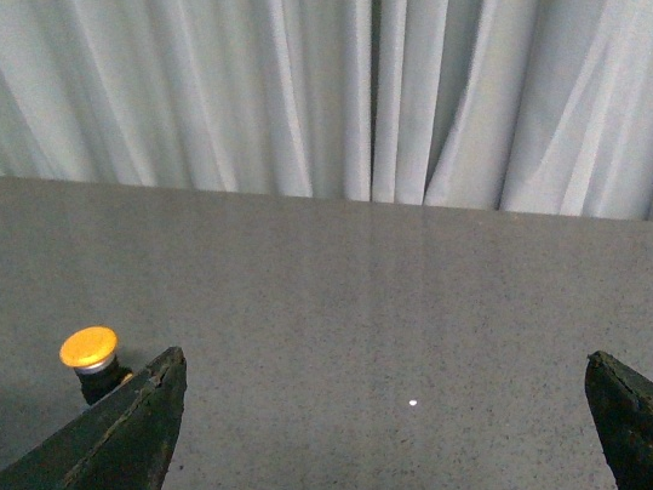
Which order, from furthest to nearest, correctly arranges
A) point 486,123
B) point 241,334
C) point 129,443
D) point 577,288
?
point 486,123, point 577,288, point 241,334, point 129,443

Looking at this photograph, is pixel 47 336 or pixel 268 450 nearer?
pixel 268 450

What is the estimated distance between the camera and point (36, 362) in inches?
17.37

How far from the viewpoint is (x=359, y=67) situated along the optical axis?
23.05 inches

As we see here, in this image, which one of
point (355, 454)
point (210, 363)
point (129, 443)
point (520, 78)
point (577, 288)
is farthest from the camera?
point (520, 78)

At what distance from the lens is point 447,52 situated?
554 mm

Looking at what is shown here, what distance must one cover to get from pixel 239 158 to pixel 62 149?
0.987ft

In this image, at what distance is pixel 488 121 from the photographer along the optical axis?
604 millimetres

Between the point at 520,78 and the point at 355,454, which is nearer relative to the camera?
the point at 355,454

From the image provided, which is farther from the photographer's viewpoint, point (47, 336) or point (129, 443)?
point (47, 336)

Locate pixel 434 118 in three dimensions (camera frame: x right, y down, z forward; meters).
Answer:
(0.136, -0.159, 0.605)

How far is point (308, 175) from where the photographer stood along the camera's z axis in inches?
27.98

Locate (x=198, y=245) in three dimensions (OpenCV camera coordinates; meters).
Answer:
(-0.161, 0.001, 0.613)

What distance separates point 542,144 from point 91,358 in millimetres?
522

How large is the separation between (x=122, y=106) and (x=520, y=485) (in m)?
0.695

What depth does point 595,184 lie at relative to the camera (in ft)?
1.992

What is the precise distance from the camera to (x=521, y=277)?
51.7 cm

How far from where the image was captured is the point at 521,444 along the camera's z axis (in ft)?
1.107

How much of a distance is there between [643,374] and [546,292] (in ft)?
0.408

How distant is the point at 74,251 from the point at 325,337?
36.0cm

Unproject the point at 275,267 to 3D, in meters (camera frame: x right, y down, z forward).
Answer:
(-0.058, 0.026, 0.559)

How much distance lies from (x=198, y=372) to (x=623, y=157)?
1.813ft

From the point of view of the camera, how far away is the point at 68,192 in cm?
77.7
